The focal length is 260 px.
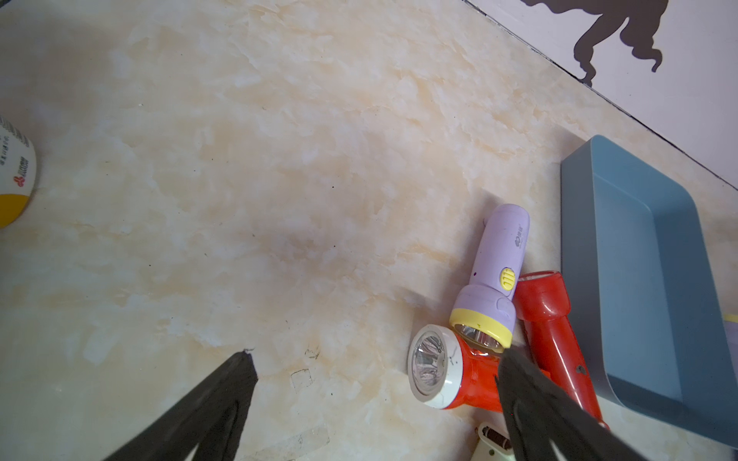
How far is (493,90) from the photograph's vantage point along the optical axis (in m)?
0.328

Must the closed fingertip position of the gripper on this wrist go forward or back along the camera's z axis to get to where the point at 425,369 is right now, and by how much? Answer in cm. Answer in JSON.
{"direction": "forward", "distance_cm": 8.1}

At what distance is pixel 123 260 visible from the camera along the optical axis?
16.3 cm

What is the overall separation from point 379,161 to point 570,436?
0.212 metres

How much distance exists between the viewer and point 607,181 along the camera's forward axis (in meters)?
0.340

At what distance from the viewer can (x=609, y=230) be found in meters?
0.311

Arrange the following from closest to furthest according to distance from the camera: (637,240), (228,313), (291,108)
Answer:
1. (228,313)
2. (291,108)
3. (637,240)

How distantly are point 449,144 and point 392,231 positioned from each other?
0.119 metres

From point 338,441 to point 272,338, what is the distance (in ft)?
0.251

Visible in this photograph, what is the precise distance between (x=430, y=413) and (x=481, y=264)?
4.49 inches

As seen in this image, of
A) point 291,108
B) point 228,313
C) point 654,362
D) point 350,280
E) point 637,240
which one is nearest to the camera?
point 228,313

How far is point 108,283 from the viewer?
15.7cm

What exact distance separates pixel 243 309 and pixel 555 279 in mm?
242

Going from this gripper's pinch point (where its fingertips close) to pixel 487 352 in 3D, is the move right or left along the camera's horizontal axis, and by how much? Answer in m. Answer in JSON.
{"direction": "right", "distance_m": 0.088}

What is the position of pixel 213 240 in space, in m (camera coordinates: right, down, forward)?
(-0.111, 0.012, 0.182)

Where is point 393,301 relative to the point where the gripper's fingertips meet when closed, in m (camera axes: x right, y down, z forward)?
(0.018, 0.009, 0.113)

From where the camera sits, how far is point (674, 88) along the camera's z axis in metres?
0.425

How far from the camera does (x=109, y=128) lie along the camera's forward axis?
0.182 m

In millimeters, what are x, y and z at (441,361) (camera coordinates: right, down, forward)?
(46, 84, 167)

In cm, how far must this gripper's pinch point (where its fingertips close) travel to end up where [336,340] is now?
10.0

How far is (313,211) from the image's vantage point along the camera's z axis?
210mm

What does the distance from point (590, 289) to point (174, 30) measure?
16.56 inches

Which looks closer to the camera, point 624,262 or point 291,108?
point 291,108

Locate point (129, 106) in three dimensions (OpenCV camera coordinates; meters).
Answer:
(-0.179, -0.080, 0.191)

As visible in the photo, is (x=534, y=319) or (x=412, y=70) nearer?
(x=534, y=319)

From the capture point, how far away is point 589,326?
221mm

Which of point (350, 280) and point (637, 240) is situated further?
point (637, 240)
